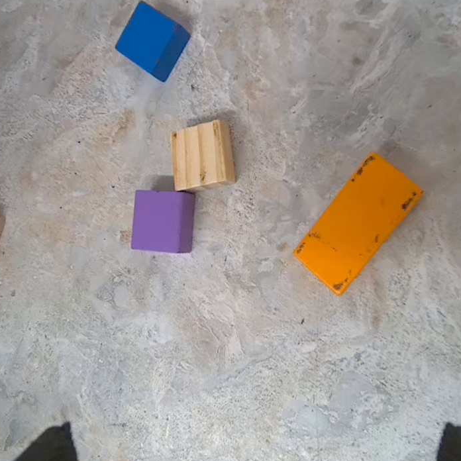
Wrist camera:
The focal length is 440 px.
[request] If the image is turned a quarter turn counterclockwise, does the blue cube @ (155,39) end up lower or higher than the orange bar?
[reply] Lower.
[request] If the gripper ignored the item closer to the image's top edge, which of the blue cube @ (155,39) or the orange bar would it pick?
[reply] The orange bar.
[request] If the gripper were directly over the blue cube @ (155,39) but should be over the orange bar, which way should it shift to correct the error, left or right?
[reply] Right.
